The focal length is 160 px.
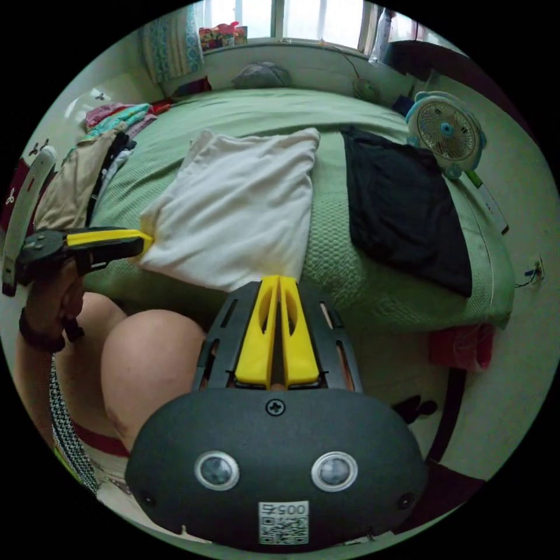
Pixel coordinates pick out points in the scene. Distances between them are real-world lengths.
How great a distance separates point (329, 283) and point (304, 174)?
18.6cm

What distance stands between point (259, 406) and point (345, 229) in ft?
0.74

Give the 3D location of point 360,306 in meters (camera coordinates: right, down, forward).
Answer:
(0.118, 0.034, 0.217)

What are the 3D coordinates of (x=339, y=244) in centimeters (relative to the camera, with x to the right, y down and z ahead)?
(8.3, -5.3, 20.9)

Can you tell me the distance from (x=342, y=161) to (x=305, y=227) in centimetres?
20.7

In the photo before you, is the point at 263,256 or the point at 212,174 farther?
the point at 212,174

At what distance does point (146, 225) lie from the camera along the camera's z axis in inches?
8.42

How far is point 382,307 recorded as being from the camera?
215mm

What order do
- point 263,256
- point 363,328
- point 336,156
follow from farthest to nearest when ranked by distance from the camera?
point 336,156 > point 363,328 > point 263,256

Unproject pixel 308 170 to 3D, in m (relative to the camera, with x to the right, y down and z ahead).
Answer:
(0.051, -0.193, 0.240)

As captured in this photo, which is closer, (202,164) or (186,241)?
(186,241)

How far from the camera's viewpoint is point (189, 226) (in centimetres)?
21.4

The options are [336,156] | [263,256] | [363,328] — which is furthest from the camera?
[336,156]

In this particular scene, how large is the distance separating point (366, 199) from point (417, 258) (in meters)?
0.12

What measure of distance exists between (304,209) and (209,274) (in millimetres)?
157

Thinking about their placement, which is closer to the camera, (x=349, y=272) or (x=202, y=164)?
(x=349, y=272)

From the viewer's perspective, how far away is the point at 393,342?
2.145 ft

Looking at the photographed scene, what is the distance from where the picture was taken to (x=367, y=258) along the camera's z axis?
20.4cm

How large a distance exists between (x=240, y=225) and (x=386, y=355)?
0.83 m

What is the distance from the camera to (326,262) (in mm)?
209

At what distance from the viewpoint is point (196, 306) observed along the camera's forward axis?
9.33 inches

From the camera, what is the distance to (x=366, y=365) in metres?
0.63

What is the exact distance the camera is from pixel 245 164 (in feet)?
0.85
